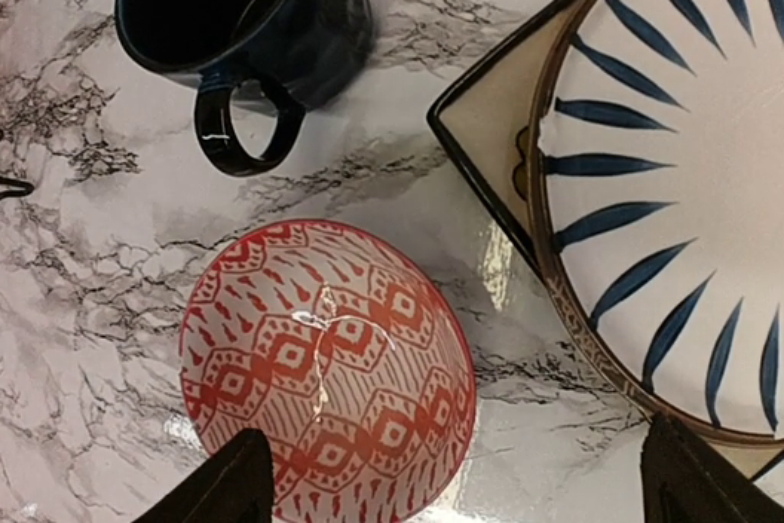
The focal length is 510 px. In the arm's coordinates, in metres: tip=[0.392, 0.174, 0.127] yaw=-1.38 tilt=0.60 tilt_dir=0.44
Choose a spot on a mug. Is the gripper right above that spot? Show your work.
Mug: pixel (244, 5)
Where the gripper would land: (484, 386)
Offset right in the picture: about -0.122 m
Offset up in the picture: about 0.168 m
Picture right, in the arm's axes = (cos(yaw), sin(yaw)) = (cos(-1.38), sin(-1.38)) = (0.190, -0.982)
Picture up, in the arm's axes = (-sin(yaw), cos(yaw)) = (0.982, 0.190)
Move = offset right * picture right + offset up * picture up = -0.122 * (0.190, -0.982) + 0.168 * (0.982, 0.190) = (0.142, 0.152) m
Goal = tip + move = (0.392, 0.174) + (0.142, 0.152) = (0.534, 0.326) m
Length of the move = sqrt(0.142^2 + 0.152^2) = 0.208 m
Lined up (within 0.02 m)? 0.208 >= 0.02, so no
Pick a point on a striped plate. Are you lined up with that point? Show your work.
Striped plate: pixel (738, 121)
Where the gripper would land: (484, 386)
Offset right in the picture: about 0.098 m
Offset up in the picture: about 0.091 m
Picture right, in the arm's axes = (cos(yaw), sin(yaw)) = (cos(-1.38), sin(-1.38)) = (0.190, -0.982)
Picture up, in the arm's axes = (-sin(yaw), cos(yaw)) = (0.982, 0.190)
Move = offset right * picture right + offset up * picture up = 0.098 * (0.190, -0.982) + 0.091 * (0.982, 0.190) = (0.108, -0.079) m
Goal = tip + move = (0.392, 0.174) + (0.108, -0.079) = (0.500, 0.095) m
Length of the move = sqrt(0.108^2 + (-0.079)^2) = 0.134 m
Lined up (within 0.02 m)? 0.134 >= 0.02, so no
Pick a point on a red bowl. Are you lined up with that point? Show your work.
Red bowl: pixel (319, 342)
Where the gripper would land: (484, 386)
Offset right in the picture: about -0.076 m
Offset up in the picture: about 0.006 m
Picture right, in the arm's axes = (cos(yaw), sin(yaw)) = (cos(-1.38), sin(-1.38)) = (0.190, -0.982)
Picture up, in the arm's axes = (-sin(yaw), cos(yaw)) = (0.982, 0.190)
Move = offset right * picture right + offset up * picture up = -0.076 * (0.190, -0.982) + 0.006 * (0.982, 0.190) = (-0.009, 0.076) m
Goal = tip + move = (0.392, 0.174) + (-0.009, 0.076) = (0.383, 0.250) m
Length of the move = sqrt((-0.009)^2 + 0.076^2) = 0.077 m
Lined up (within 0.02 m)? 0.077 >= 0.02, so no
